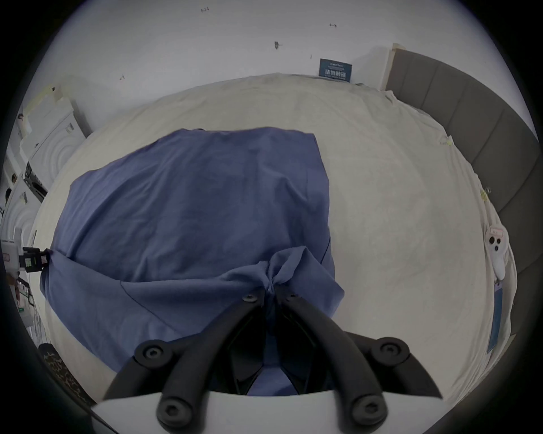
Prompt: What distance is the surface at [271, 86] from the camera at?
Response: approximately 15.7 in

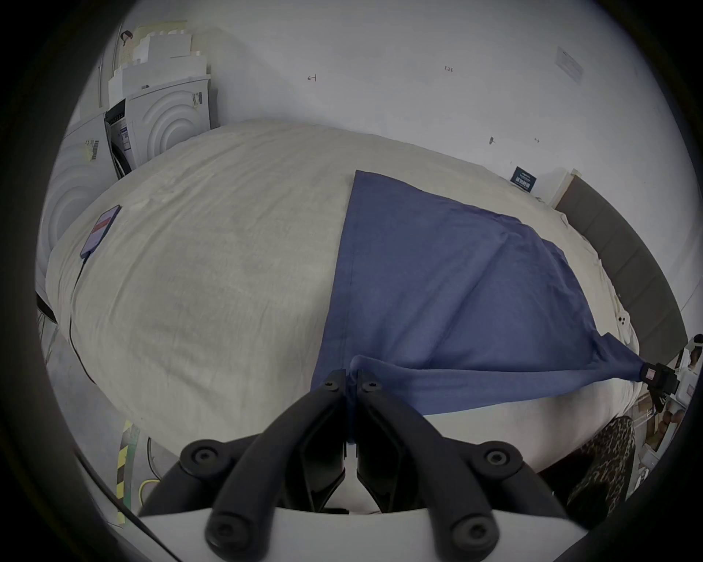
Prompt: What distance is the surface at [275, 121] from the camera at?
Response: approximately 31.9 in

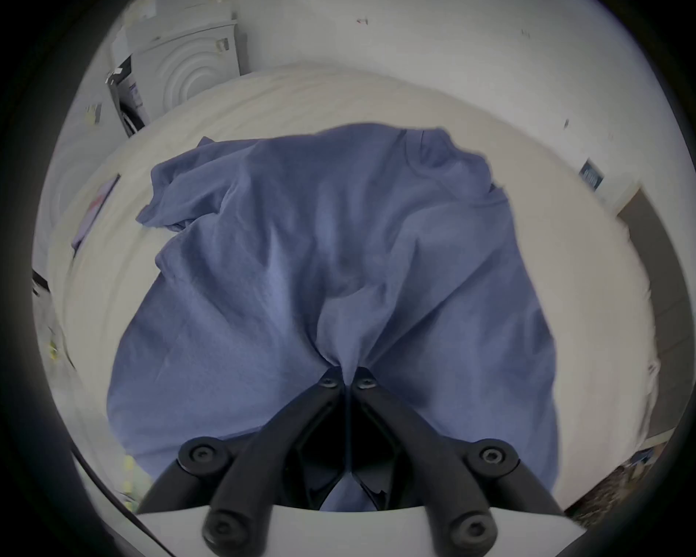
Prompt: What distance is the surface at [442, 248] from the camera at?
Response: approximately 6.1 in

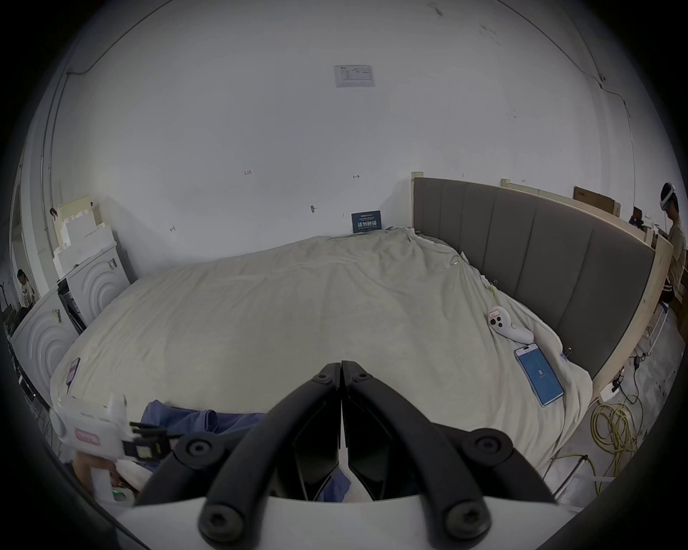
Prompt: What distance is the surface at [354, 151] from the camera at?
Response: approximately 39.6 in

